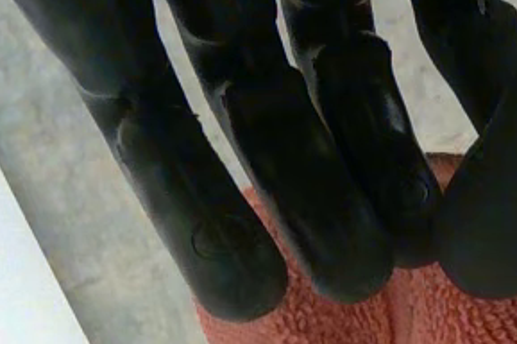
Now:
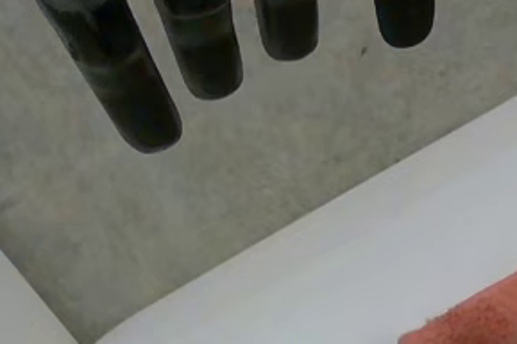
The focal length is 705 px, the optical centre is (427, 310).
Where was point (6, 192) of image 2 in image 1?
[92, 271]
